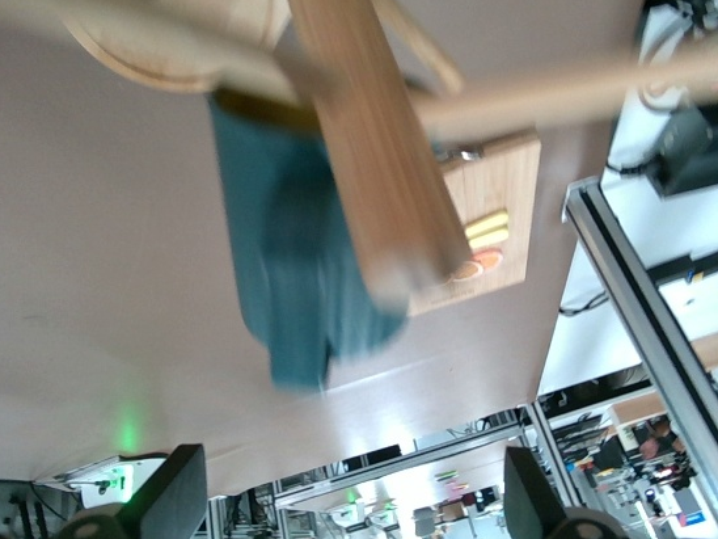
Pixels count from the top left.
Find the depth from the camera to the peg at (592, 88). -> 5.9 inches
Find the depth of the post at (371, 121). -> 5.2 inches
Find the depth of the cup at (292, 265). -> 6.7 inches
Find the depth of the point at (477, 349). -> 42.9 inches
